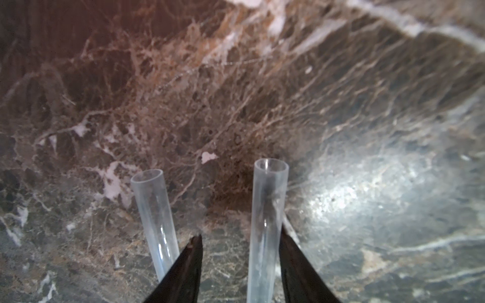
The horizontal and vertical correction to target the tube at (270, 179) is 1.6 centimeters right and 3.6 centimeters up.
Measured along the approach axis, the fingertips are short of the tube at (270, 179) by 0.7 centimeters.
